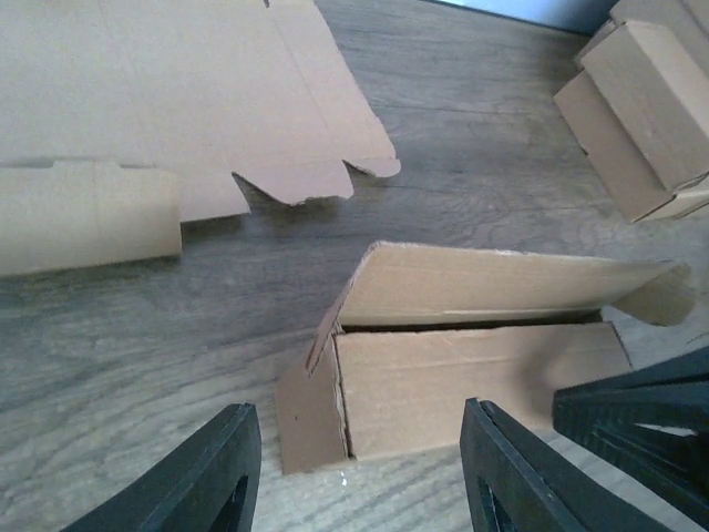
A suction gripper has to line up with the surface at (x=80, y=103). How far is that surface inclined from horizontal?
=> 6 degrees
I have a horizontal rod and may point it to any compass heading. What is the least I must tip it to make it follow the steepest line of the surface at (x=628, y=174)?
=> 88 degrees
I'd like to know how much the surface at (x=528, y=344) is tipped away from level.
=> 2 degrees
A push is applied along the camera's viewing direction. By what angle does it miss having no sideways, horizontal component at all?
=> 35 degrees
